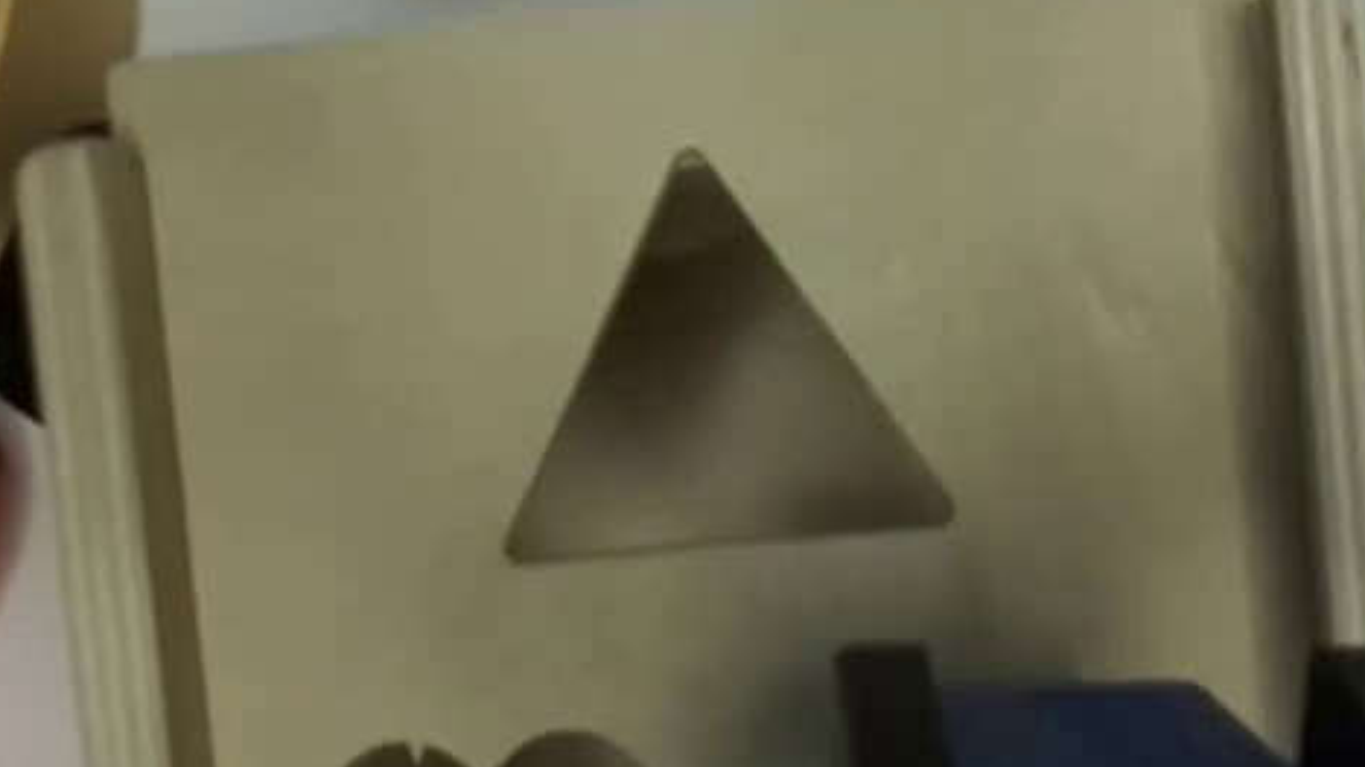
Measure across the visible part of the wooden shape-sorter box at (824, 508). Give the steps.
Real size ≈ 12.9 cm
Edges: (75, 611), (1304, 443)
Apparent size = √((1304 - 75)² + (611 - 443)²) = 1240 px
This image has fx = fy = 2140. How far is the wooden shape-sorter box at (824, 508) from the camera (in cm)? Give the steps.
Distance = focal length × real size / apparent size = 2140 × 12.9 / 1240 = 22.3 cm
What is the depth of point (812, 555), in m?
0.227
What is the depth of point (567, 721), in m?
0.231
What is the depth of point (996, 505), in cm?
22.4
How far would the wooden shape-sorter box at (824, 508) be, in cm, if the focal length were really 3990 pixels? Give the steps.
Distance = focal length × real size / apparent size = 3990 × 12.9 / 1240 = 41.5 cm
